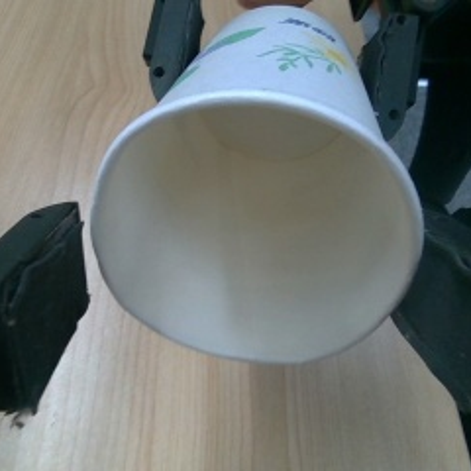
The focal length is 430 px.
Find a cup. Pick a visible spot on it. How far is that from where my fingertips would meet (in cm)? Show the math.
Where the fingertips would meet: at (246, 243), depth ≈ 11.2 cm
Cup: at (254, 236), depth ≈ 12.9 cm
Forward = object depth - fingertip depth = 12.9 - 11.2 = 1.7 cm
Right of the fingertips ≈ 0.4 cm
Down from the fingertips ≈ -0.2 cm
Total distance = √(forward² + right² + down²) = √(1.7² + 0.4² + (-0.2)²) = 1.8 cm
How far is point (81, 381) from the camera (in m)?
0.22
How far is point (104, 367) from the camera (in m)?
0.22
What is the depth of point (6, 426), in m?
0.20
